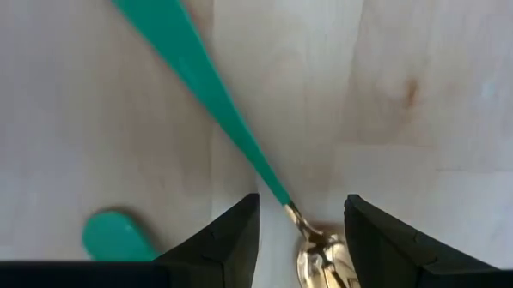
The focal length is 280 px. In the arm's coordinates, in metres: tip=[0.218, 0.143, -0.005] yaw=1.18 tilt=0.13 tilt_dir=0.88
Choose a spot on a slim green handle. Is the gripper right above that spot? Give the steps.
Slim green handle: pixel (159, 17)
Where the gripper would land: (298, 190)
Gap right in the image ≈ -0.047 m
Gap up in the image ≈ 0.066 m
Image right, in the arm's axes = (cos(yaw), sin(yaw)) = (cos(1.18), sin(1.18)) = (0.381, 0.925)
Image up, in the arm's axes = (-sin(yaw), cos(yaw)) = (-0.925, 0.381)
Move = gap right * image right + gap up * image up = -0.047 * (0.381, 0.925) + 0.066 * (-0.925, 0.381) = (-0.079, -0.018) m
Target = tip + move = (0.218, 0.143) + (-0.079, -0.018) = (0.139, 0.125) m
Distance to move = sqrt((-0.079)^2 + (-0.018)^2) = 0.081 m
Lined up (within 0.02 m)? 0.081 >= 0.02, so no
